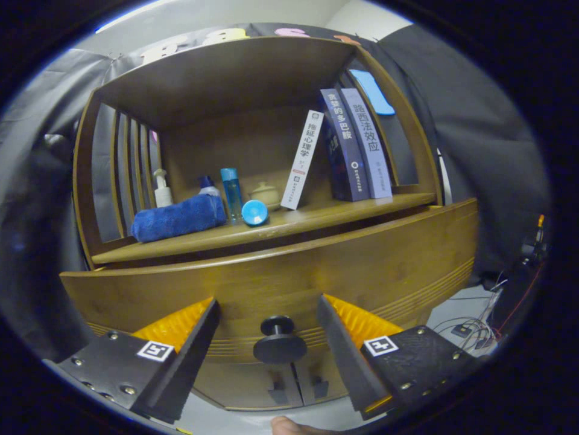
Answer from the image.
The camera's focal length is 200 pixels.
3D distance between pixel (311,141) and pixel (158,249)	35.2 centimetres
depth to pixel (164,118)	40.8 centimetres
depth reading for pixel (351,276)	15.6 centimetres
pixel (158,249) camera depth	19.4 centimetres
distance pixel (351,276) to pixel (164,118)	60.9 centimetres
